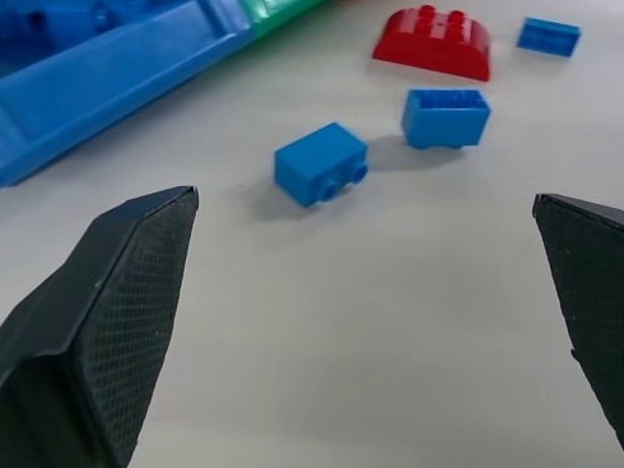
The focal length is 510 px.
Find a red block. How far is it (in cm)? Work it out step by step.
Location: (434, 42)
Edge pixels: (384, 28), (490, 50)
Size in pixels = sqrt((490 - 384)^2 + (50 - 28)^2) = 108 px
Real size: about 5.5 cm
Depth = focal length * real size / size in pixels = 510 * 5.5 / 108 = 26.0 cm
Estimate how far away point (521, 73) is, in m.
0.26
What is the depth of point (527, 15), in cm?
30.8
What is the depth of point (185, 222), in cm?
9.5
